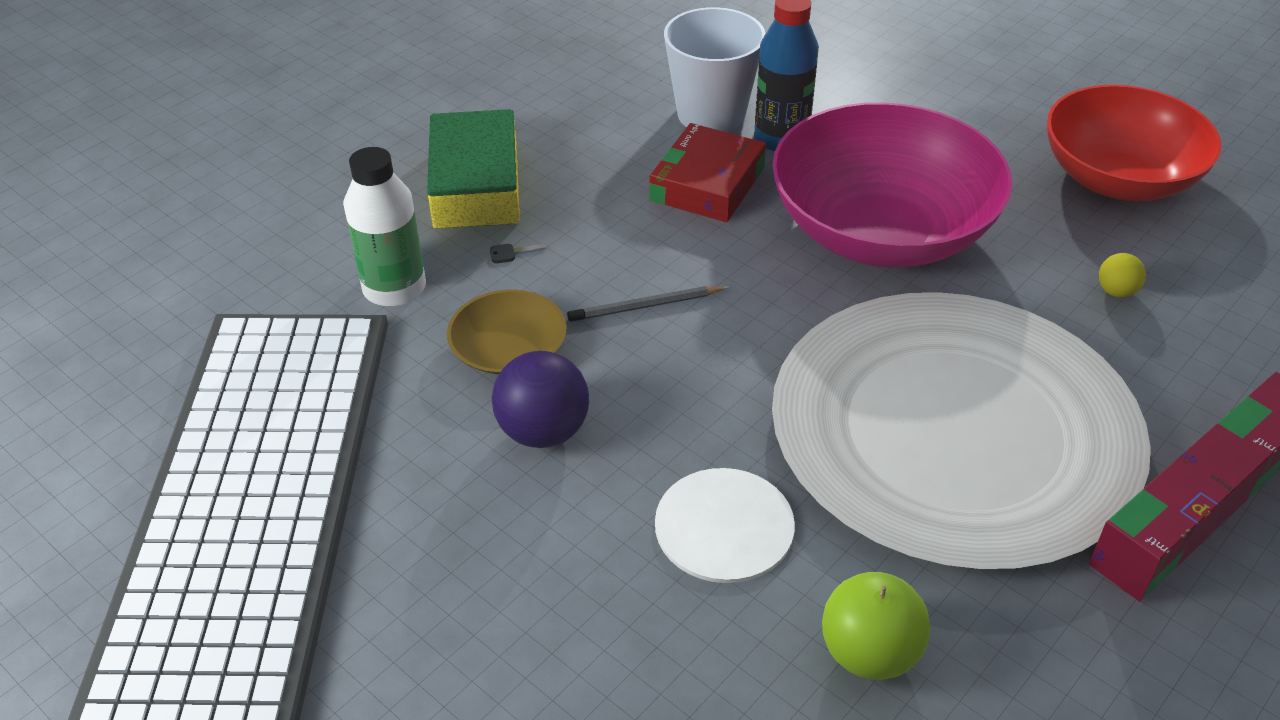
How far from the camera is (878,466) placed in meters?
0.871

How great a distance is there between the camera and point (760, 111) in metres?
1.119

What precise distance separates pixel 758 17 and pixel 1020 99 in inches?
10.93

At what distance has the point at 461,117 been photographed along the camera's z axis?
1104 mm

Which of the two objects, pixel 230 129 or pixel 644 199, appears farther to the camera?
pixel 230 129

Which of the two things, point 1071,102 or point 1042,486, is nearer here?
point 1042,486

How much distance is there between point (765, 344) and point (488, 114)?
33.5cm

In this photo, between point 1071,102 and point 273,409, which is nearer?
point 273,409

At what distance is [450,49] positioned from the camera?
1257 mm

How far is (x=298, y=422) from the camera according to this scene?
886 mm

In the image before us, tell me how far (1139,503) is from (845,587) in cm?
20.1

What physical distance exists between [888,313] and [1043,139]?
0.297 metres

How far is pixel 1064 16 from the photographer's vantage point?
1.293m

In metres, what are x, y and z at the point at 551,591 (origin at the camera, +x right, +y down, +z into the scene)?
(-0.056, 0.146, 0.806)

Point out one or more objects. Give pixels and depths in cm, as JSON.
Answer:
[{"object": "pencil", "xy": [642, 302], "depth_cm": 98.5}, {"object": "coaster", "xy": [724, 525], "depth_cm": 83.7}]

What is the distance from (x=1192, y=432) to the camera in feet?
2.942

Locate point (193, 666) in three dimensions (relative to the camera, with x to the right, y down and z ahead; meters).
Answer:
(-0.263, 0.181, 0.754)

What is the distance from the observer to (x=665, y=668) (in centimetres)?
76.7
